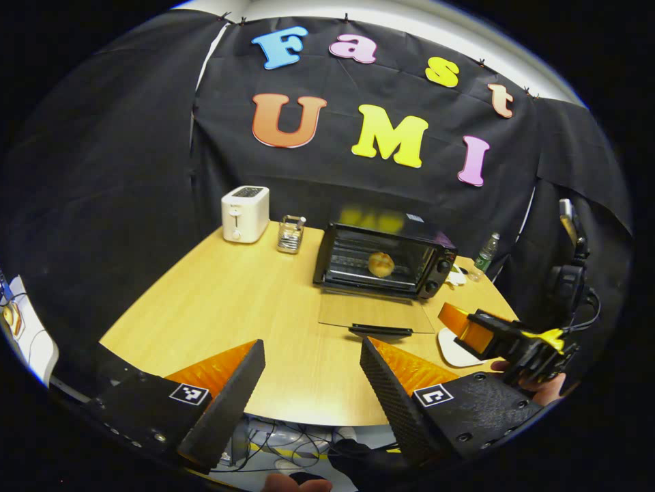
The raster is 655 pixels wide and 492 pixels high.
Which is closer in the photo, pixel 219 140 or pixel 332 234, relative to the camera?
pixel 332 234

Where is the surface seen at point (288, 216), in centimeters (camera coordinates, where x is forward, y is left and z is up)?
(65.6, 12.0, 10.4)

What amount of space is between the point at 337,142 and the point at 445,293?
0.742 metres

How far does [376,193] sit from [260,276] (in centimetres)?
62.2

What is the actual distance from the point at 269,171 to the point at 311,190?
0.641 feet

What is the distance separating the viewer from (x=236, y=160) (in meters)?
0.758

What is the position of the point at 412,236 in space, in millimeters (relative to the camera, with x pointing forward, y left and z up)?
(454, -187, 24)

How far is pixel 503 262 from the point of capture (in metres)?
0.926

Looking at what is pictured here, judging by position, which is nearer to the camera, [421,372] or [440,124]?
[421,372]

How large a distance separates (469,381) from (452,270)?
2.317 ft

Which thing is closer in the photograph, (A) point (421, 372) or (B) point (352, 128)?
(A) point (421, 372)

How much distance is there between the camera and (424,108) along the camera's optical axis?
71.1cm

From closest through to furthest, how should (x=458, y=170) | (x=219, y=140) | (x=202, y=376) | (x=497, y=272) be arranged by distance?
(x=202, y=376) < (x=219, y=140) < (x=458, y=170) < (x=497, y=272)

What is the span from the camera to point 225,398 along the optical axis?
6.6 centimetres

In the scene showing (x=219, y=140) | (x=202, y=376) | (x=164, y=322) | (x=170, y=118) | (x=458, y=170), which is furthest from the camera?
(x=458, y=170)

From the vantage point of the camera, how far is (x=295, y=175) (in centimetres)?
83.3

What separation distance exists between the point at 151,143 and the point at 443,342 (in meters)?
1.062

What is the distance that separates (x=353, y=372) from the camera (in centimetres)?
31.4

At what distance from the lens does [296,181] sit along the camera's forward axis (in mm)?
842

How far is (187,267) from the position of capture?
0.471 m

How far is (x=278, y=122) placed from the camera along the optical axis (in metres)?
0.735

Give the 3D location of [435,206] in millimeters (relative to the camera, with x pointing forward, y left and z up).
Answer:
(887, -489, 203)

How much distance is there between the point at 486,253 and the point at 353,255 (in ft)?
1.577
